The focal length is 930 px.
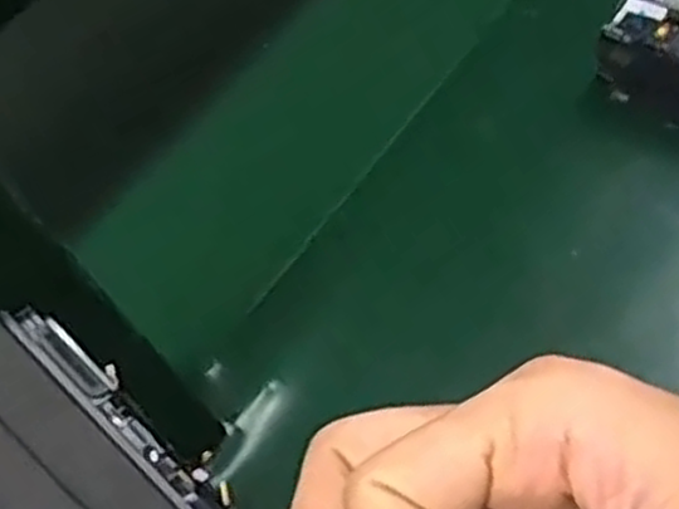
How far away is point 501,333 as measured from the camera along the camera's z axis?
1.572ft

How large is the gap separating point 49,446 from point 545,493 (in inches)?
3.55

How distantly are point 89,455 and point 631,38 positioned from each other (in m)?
0.412

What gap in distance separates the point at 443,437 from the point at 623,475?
0.036 m

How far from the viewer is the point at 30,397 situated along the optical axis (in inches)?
6.91

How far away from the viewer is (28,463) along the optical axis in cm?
17.1

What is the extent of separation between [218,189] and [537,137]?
0.775ft

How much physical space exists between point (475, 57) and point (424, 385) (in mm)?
209

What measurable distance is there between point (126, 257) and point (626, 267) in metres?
0.338

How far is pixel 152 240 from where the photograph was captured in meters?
0.661

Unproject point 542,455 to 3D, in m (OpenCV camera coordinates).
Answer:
(0.040, 0.039, 0.176)

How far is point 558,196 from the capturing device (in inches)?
19.87

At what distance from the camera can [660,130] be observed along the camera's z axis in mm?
520

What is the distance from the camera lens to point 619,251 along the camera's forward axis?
0.483 m

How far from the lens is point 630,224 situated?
491 millimetres

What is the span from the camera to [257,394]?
47.7 centimetres

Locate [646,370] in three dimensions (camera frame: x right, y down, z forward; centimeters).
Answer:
(15.5, 5.8, 44.7)

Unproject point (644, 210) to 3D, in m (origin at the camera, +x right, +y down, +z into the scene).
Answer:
(0.168, -0.025, 0.494)
